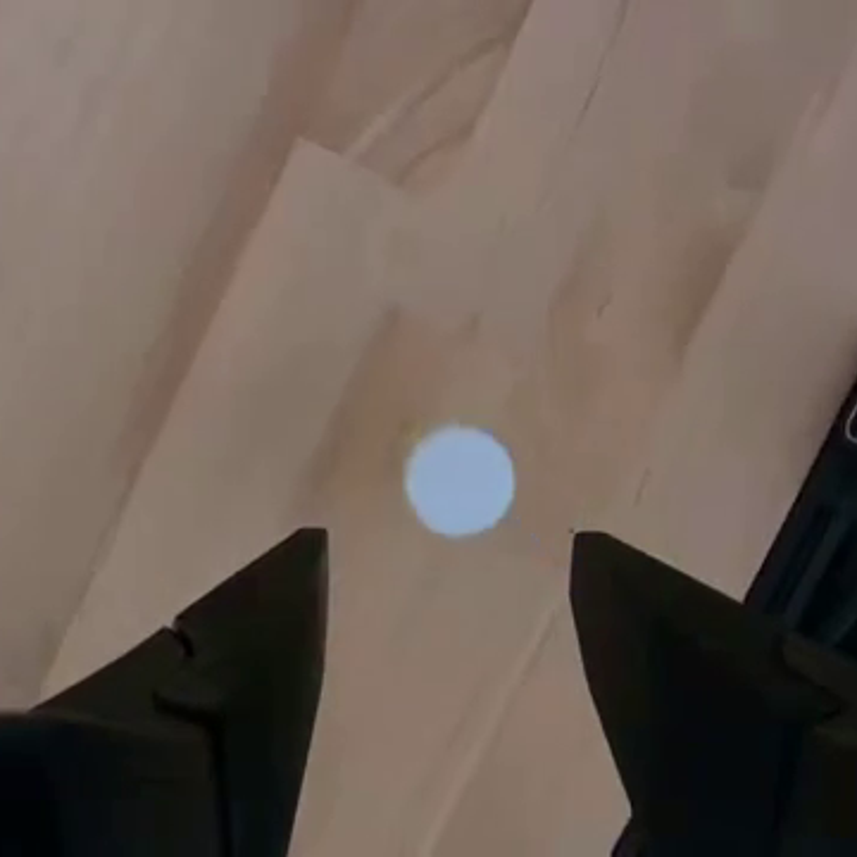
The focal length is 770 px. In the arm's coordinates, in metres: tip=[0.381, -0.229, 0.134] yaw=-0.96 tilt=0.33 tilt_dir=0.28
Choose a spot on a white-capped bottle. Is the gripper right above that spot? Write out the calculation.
White-capped bottle: at (460, 484)
Going straight down, the gripper lands at: (374, 479)
Error right in the image: about 0.015 m
Error up in the image: about 0.004 m
Image right, in the arm's axes = (cos(yaw), sin(yaw)) = (cos(-0.96), sin(-0.96)) = (0.574, -0.819)
Image up, in the arm's axes = (-sin(yaw), cos(yaw)) = (0.819, 0.574)
Move = error right * image right + error up * image up = 0.015 * (0.574, -0.819) + 0.004 * (0.819, 0.574) = (0.012, -0.010) m
New position = tip + move = (0.381, -0.229) + (0.012, -0.010) = (0.393, -0.239) m
Distance to move = sqrt(0.012^2 + (-0.010)^2) = 0.016 m
Lined up (within 0.02 m)? 0.016 < 0.02, so yes
